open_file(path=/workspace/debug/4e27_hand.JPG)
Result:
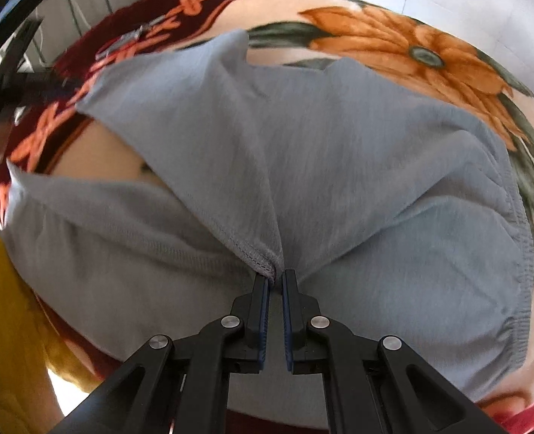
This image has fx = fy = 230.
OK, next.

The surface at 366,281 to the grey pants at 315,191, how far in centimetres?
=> 6.6 centimeters.
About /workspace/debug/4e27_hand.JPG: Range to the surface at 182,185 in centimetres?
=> 15.2 centimeters.
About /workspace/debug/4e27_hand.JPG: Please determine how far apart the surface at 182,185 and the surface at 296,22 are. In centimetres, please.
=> 39.6 centimeters.
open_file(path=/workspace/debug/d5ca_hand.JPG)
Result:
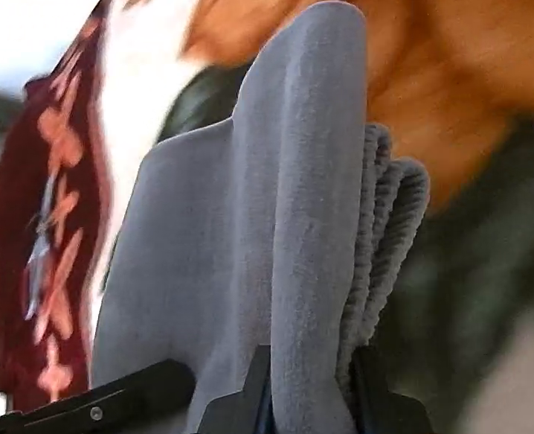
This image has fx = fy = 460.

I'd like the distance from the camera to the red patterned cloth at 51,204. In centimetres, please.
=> 65.1 centimeters.
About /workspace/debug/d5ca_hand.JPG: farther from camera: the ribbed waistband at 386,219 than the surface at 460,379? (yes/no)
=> No.
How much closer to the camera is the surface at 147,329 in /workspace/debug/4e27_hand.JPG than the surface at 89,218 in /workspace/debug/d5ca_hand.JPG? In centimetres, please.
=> 42.4 centimeters.
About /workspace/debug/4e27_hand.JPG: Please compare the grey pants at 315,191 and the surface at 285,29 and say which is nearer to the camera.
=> The grey pants at 315,191.
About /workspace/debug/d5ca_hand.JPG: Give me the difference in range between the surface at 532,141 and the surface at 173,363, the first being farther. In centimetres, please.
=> 2.7 centimeters.
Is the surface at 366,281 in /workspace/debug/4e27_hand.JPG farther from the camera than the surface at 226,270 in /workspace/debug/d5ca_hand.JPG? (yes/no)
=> No.
